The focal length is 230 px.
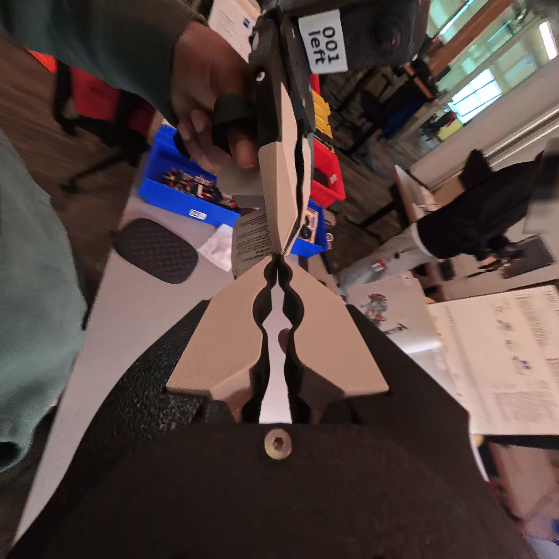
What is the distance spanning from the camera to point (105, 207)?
126.7 centimetres

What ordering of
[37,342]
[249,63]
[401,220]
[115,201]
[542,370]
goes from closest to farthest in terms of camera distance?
[249,63] < [37,342] < [542,370] < [115,201] < [401,220]

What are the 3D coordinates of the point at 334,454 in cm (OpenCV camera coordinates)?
(1.1, 3.6, 4.8)

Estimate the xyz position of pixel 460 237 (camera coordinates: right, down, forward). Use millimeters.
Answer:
(956, -222, 1240)

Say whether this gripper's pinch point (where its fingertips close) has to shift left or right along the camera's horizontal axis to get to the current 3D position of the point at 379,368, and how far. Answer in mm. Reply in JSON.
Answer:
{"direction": "right", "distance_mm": 30}

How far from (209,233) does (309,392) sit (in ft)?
2.278

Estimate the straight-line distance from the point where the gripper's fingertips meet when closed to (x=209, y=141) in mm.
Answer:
113

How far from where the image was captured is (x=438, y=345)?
1.778 ft

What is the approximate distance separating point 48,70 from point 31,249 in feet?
6.630

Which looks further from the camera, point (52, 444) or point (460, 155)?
point (460, 155)

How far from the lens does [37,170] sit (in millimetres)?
1151

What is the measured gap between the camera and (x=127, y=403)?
0.198 ft

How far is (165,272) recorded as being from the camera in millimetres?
571

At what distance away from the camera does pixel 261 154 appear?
0.139 metres

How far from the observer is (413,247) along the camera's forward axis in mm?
1465

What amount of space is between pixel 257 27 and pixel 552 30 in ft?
21.063

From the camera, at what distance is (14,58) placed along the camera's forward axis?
4.238 ft

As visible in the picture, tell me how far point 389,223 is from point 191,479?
12.373 ft

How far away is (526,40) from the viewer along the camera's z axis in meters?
3.794

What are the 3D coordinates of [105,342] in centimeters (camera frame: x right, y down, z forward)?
(-35.0, 12.6, 47.1)

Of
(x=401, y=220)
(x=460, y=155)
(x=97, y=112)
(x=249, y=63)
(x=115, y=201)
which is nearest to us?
(x=249, y=63)

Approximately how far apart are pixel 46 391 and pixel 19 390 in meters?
0.037

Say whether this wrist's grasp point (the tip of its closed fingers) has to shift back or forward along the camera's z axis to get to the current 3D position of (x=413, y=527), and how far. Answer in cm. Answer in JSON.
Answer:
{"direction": "back", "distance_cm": 11.3}

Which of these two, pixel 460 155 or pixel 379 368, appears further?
pixel 460 155

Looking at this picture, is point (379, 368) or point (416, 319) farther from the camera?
point (416, 319)

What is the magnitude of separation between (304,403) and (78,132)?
1816 millimetres

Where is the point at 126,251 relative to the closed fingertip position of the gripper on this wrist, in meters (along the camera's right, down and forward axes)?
(-0.353, -0.051, 0.389)
